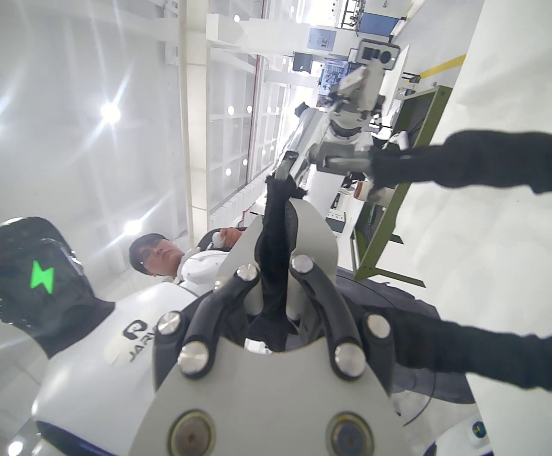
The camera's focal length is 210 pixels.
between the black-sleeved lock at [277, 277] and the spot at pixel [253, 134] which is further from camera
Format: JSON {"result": "spot at pixel [253, 134]"}
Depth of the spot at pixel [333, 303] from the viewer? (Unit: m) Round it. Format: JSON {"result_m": 0.07}
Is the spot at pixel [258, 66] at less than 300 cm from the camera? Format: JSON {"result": false}
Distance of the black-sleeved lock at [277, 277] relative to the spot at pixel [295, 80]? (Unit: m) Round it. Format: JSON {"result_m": 7.26}
